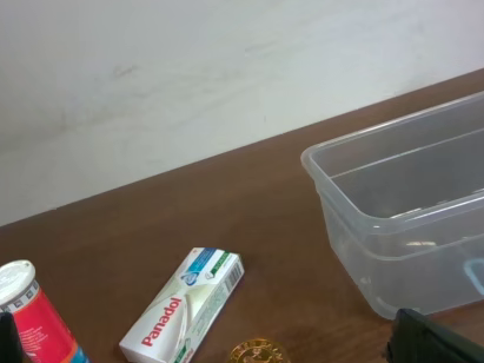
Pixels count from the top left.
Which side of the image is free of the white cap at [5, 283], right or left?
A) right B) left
A
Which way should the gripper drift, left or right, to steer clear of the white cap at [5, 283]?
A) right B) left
A
